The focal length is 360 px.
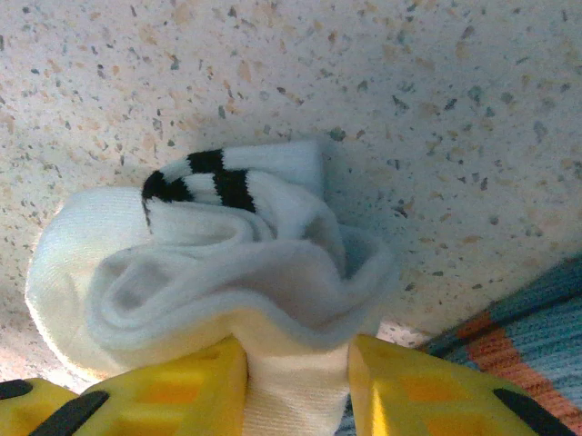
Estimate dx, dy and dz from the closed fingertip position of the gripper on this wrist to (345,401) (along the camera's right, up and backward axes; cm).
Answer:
(1.4, -1.7, -0.8)

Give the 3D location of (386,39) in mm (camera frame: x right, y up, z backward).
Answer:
(20, 39, -75)

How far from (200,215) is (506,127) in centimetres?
7.1

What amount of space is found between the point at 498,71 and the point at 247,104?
0.184 feet

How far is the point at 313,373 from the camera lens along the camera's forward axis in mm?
92

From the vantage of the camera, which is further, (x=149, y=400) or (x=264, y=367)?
(x=264, y=367)

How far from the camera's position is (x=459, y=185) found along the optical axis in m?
0.08

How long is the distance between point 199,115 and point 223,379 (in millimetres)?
65

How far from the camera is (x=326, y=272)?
79 millimetres

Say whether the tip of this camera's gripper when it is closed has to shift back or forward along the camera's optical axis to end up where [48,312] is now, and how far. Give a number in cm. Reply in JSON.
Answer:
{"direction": "forward", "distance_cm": 1.8}

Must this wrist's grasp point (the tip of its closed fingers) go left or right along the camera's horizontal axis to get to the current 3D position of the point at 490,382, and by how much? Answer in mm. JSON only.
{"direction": "right", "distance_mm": 35}

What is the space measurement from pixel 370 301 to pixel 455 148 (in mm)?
40

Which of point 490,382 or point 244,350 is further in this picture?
point 244,350

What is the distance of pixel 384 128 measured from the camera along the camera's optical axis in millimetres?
82

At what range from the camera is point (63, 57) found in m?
0.10

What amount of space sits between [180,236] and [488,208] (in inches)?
2.92

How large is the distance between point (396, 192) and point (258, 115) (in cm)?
3.9

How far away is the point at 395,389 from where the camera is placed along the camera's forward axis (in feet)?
0.21

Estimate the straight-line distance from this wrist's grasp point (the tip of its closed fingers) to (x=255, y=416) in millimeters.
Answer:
22

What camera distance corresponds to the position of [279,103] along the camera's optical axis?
0.286 ft

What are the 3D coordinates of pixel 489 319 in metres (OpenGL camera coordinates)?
(0.051, -0.025, -0.091)

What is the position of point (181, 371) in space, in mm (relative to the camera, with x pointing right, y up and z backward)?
(-22, -30, -71)

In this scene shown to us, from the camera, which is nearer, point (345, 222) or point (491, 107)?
point (491, 107)

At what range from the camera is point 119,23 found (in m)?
0.09

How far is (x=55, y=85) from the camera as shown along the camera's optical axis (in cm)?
10.5
